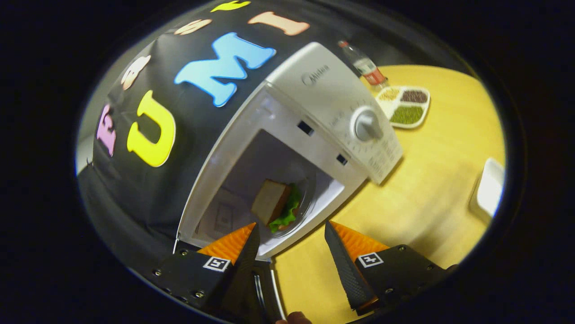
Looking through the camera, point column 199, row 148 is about 43.7 centimetres away.
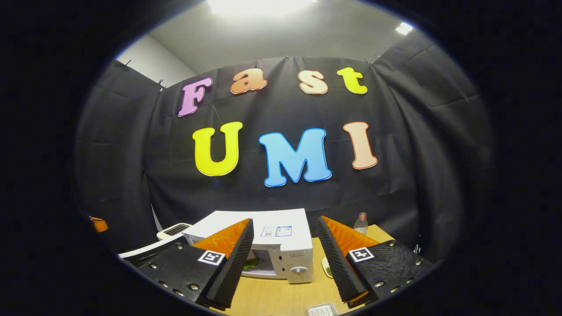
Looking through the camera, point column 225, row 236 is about 10.0 centimetres away.
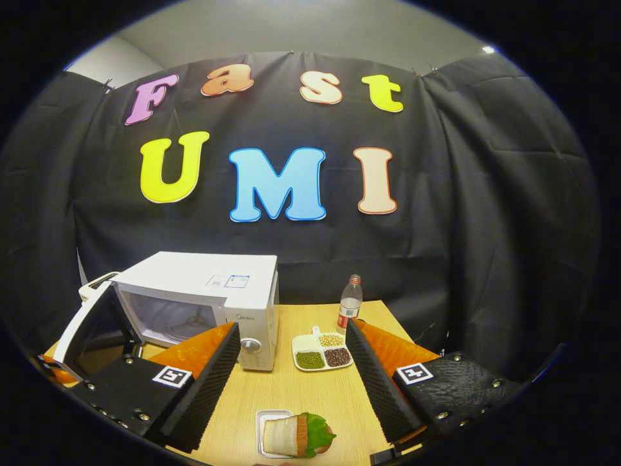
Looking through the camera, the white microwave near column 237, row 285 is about 39.2 centimetres away.
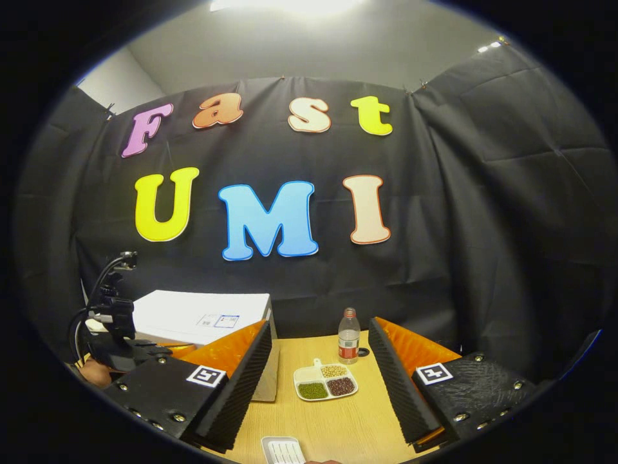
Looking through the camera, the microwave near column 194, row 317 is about 36.6 centimetres away.
